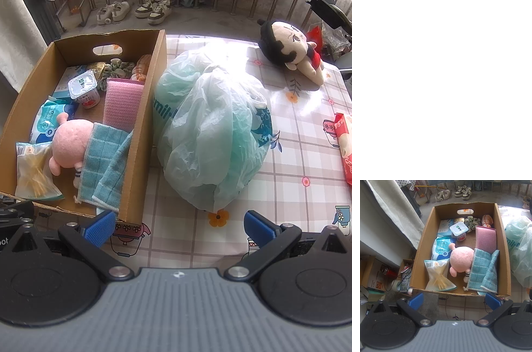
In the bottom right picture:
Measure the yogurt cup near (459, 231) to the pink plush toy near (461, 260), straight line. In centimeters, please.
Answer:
14.1 centimeters.
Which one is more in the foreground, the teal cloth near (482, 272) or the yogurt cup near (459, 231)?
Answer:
The teal cloth.
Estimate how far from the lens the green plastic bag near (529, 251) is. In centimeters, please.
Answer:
21.5 centimeters.
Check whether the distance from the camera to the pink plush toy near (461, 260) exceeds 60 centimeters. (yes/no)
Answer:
No.
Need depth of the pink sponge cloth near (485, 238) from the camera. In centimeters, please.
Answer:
33.9 centimeters.
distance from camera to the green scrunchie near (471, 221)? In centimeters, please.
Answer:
42.9 centimeters.
